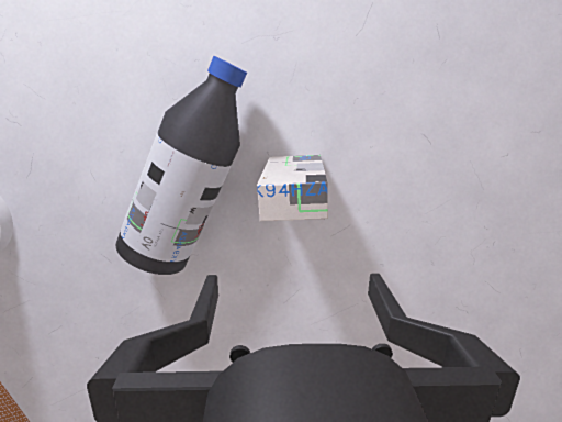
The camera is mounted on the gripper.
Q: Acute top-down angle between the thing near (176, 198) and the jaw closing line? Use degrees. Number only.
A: 64
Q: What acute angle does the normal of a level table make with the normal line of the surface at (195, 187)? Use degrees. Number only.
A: 32
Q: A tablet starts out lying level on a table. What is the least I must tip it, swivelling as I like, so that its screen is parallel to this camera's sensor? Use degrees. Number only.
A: 18
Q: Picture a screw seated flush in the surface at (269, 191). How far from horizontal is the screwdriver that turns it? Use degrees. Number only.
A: 89
